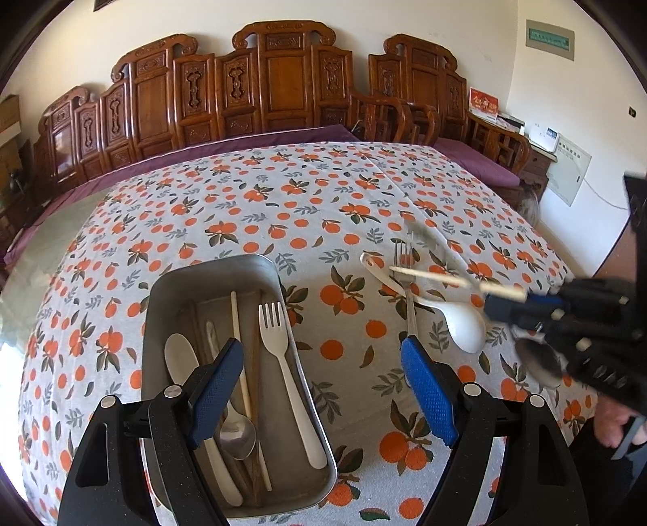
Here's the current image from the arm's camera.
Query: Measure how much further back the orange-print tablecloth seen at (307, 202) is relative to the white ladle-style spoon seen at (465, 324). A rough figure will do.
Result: 174 millimeters
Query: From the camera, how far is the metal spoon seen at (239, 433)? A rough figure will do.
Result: 143 millimeters
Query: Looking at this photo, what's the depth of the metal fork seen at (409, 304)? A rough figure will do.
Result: 249 millimeters
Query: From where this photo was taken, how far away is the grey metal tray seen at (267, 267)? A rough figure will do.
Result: 227 millimeters
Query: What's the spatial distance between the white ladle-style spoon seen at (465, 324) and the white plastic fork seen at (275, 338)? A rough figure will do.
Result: 186 millimeters
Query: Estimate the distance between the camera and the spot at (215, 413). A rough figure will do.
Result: 78 millimeters
